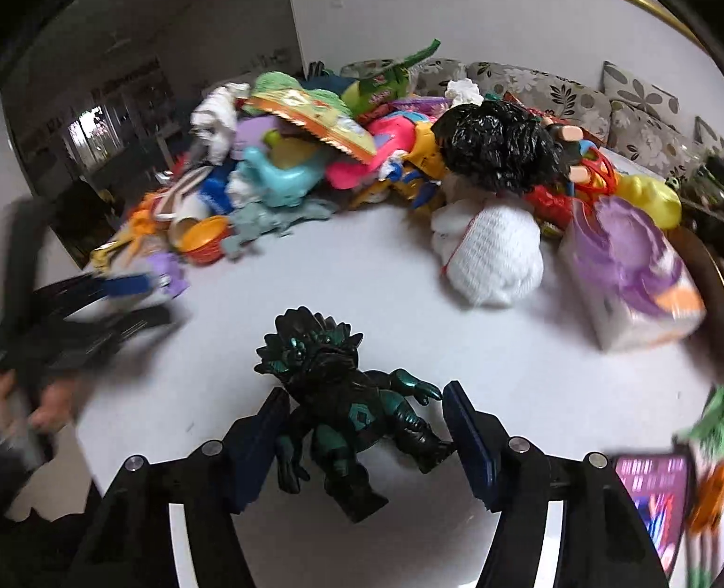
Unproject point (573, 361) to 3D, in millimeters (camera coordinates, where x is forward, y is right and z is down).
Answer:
(130, 121, 36)

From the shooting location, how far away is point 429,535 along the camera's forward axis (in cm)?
8.8

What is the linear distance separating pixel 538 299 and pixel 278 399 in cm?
16.0

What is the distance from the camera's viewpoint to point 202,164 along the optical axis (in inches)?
10.32

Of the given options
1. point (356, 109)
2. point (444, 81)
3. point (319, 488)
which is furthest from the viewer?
point (444, 81)

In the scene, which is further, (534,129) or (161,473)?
(534,129)

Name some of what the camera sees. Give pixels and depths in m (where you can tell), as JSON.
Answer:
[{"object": "black wig", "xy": [500, 144], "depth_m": 0.119}, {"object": "table", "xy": [364, 275], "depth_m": 0.193}, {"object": "tissue pack", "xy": [632, 271]}, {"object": "patterned sofa", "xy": [597, 96]}]

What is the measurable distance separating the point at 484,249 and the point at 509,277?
0.067ft

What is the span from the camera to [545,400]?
12.0cm

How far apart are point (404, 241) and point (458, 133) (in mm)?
97

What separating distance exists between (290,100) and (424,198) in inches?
4.81

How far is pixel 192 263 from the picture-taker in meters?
0.238

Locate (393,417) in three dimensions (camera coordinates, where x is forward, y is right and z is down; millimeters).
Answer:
(102, 12, 47)

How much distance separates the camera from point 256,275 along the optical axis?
0.210 meters

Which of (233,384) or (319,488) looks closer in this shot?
(319,488)

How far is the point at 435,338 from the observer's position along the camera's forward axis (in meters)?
0.155

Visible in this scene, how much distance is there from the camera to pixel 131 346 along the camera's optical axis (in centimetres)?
18.3

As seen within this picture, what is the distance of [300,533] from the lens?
0.095 m
